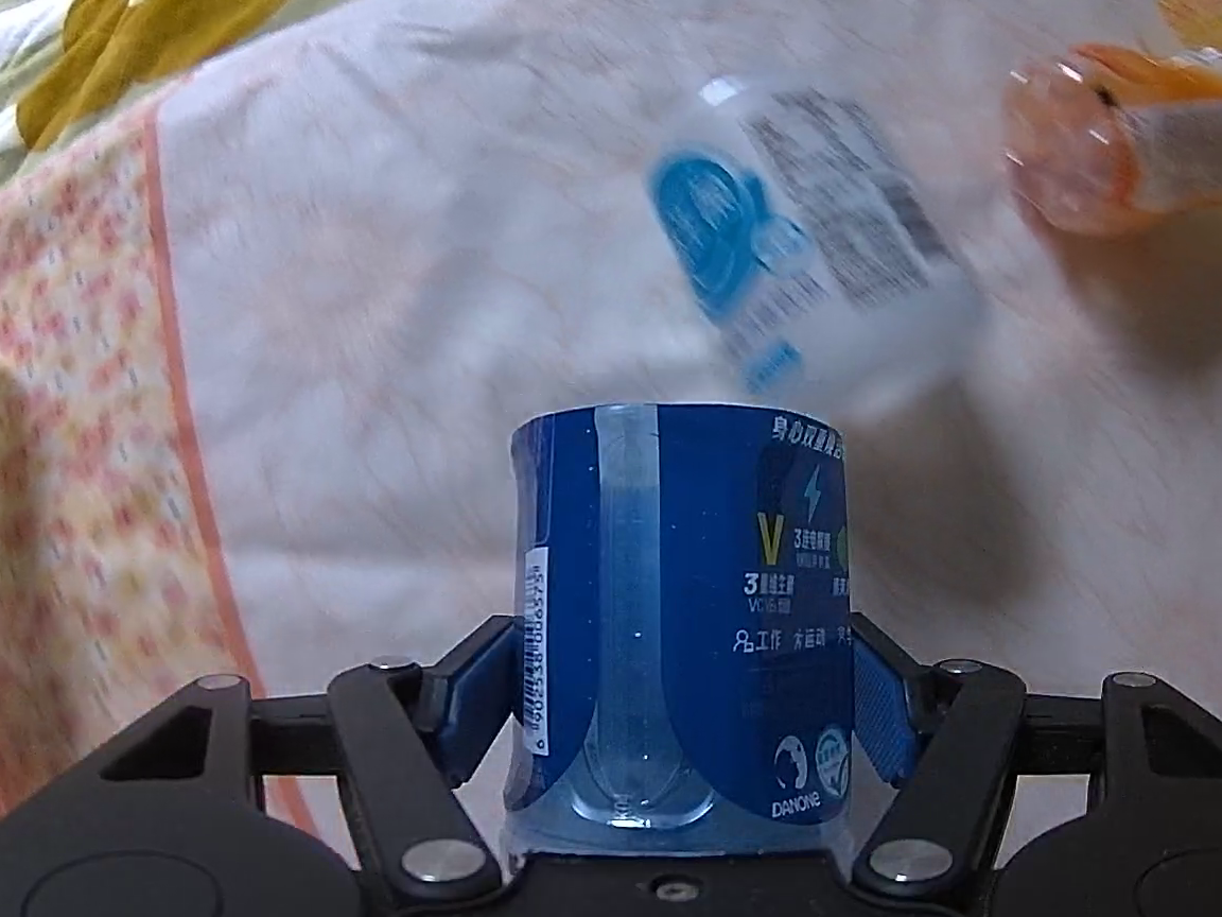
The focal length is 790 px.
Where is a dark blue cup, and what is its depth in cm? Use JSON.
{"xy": [684, 619], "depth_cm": 10.9}
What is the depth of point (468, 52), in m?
0.223
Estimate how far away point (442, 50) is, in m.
0.223
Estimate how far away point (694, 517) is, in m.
0.112
